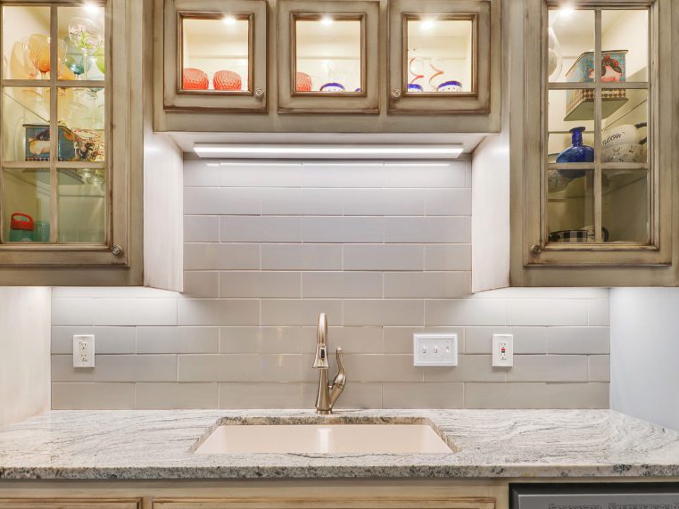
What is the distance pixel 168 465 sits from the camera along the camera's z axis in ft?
4.43

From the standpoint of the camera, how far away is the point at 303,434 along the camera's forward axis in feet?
6.17

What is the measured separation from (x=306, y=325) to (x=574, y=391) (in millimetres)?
907

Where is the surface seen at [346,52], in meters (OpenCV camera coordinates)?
(0.02, -0.57, 1.69)

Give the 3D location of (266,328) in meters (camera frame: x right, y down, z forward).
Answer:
(-0.24, 0.24, 2.00)

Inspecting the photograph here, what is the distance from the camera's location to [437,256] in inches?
79.6

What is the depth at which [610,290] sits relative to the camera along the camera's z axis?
2.02 metres

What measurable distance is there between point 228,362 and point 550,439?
1003mm

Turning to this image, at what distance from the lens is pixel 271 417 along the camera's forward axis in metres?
1.90

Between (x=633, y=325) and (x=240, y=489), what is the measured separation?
1281 mm

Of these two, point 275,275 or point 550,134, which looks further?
point 275,275

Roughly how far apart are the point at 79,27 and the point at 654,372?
6.14 feet

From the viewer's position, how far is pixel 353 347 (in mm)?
2008

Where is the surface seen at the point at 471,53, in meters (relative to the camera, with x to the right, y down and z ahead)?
(0.37, -0.56, 1.69)

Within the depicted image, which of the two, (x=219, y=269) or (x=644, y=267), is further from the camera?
(x=219, y=269)

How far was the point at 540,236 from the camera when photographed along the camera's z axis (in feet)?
5.24

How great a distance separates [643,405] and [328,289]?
102 cm

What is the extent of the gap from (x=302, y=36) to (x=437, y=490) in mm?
1227

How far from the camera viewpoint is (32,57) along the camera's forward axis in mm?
1610

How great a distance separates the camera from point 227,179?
201cm

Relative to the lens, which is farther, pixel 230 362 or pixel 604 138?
pixel 230 362
